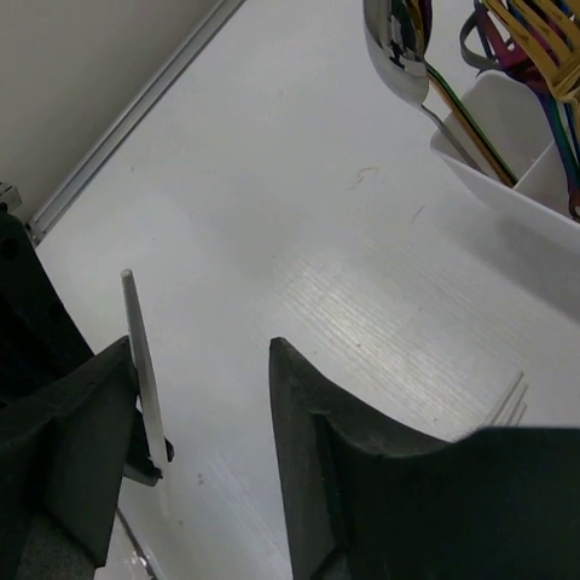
1. Along the direction of approach, how far does the fork seen at (570, 41) lie ahead of the tips? Reply in plain English.
Counting only the direction the gripper points, the fork seen at (570, 41) is ahead of the jaw tips by 11.1 cm.
2. How far is the silver spoon seen at (394, 42) displaced sideways from the gripper fingers? Reply in plain English.
Seen from the wrist camera, the silver spoon seen at (394, 42) is offset from the fingertips by 8.7 cm right.
3. From the camera, how far is the silver spoon seen at (394, 42)? Reply in plain English.
The camera is separated from the silver spoon seen at (394, 42) by 22.1 cm.
4. Relative to the gripper, how far over to the left or right is the fork seen at (570, 41)? Reply in plain English.
For the fingers to line up with the fork seen at (570, 41), the hand should shift 14.2 cm right.
